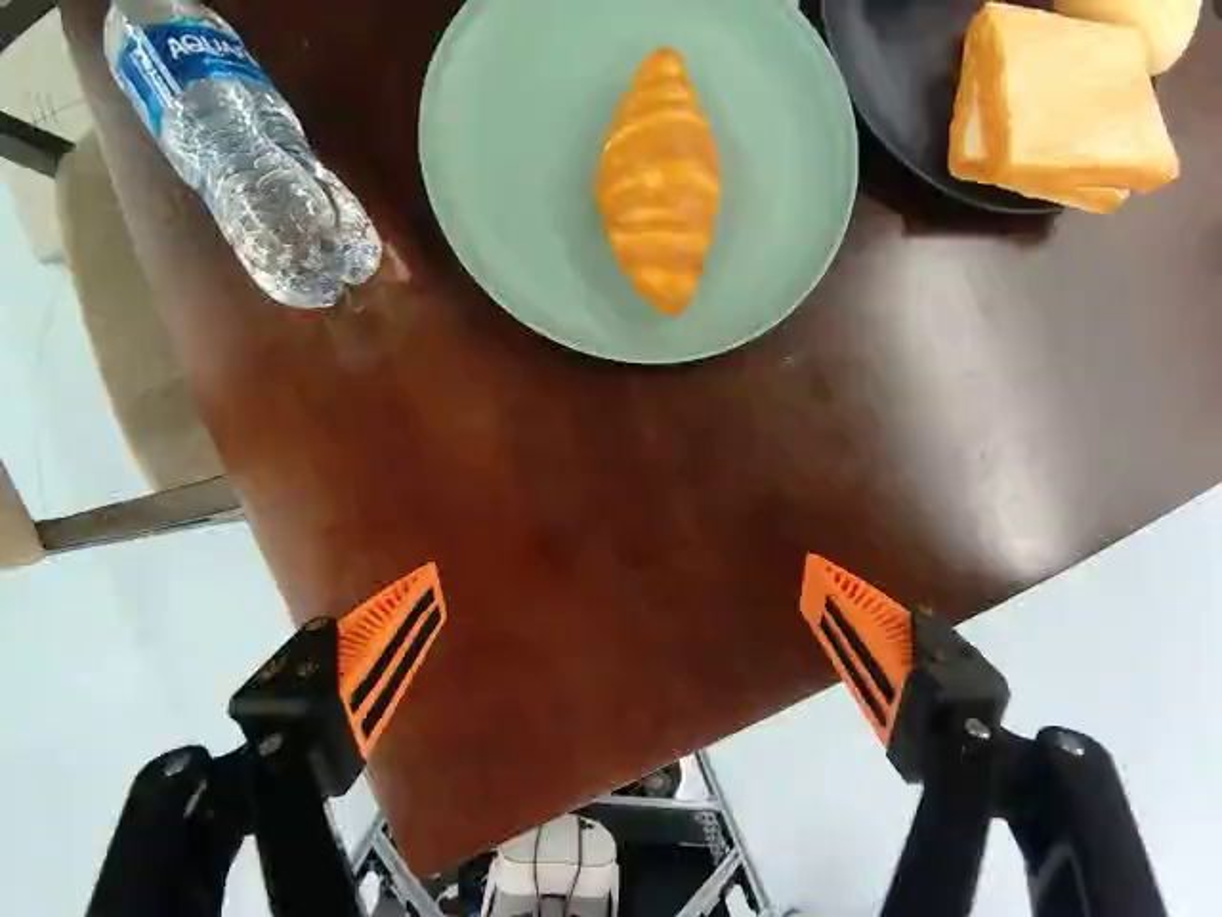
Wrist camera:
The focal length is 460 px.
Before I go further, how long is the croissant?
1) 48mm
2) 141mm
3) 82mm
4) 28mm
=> 2
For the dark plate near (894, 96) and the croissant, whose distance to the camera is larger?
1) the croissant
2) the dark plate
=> 2
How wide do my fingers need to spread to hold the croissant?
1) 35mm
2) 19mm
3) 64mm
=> 3
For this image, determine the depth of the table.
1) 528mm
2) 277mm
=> 2
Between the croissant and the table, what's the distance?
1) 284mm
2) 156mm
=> 2
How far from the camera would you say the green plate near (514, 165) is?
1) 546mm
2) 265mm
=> 2
